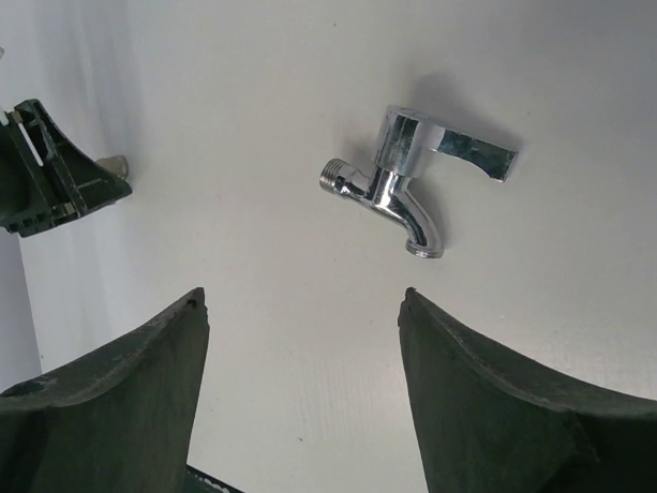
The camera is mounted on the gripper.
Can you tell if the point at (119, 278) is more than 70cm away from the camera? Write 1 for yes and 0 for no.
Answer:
0
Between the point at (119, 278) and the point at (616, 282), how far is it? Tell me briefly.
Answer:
About 46.0cm.
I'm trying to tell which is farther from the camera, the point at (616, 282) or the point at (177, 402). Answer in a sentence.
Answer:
It would be the point at (616, 282).
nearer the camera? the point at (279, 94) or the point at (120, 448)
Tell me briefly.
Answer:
Should be the point at (120, 448).
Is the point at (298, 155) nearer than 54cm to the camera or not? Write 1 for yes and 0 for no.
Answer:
1
